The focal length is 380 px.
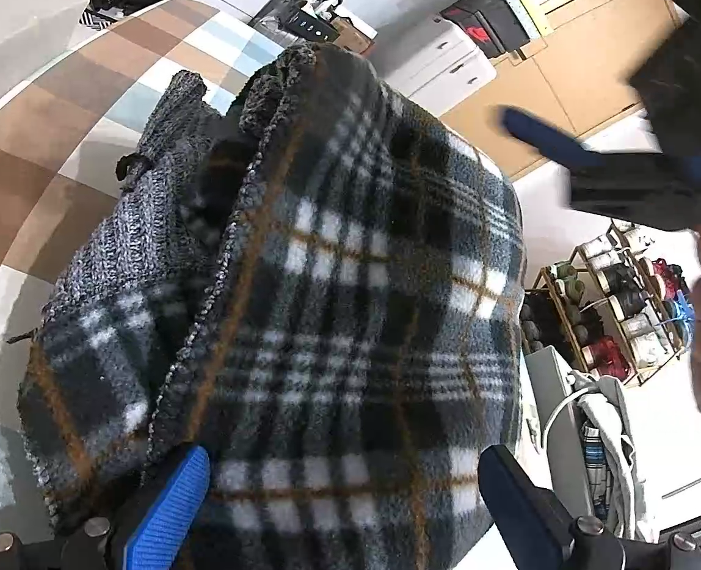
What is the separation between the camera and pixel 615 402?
1.433ft

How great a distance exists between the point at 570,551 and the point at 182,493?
0.295 feet

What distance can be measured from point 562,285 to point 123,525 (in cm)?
175.4

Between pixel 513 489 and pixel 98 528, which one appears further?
pixel 513 489

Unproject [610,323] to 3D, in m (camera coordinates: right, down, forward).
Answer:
(1.063, 0.111, 1.273)

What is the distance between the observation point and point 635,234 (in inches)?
51.07

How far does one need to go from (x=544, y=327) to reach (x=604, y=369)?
0.353 m

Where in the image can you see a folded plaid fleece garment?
(342, 297)

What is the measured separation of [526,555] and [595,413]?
454 millimetres

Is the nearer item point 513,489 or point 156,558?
point 156,558

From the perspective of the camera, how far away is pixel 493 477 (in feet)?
0.298

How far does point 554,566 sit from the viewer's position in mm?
53

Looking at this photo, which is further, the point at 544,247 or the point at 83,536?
the point at 544,247

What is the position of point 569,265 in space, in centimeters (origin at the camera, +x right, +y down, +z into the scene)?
(99.4, -12.4, 152.1)

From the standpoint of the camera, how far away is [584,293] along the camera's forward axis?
142.7cm

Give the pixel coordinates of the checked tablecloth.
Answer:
(6,189)

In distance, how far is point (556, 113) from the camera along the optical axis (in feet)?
5.797

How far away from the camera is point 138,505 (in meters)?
0.060

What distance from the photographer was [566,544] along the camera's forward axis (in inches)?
2.17
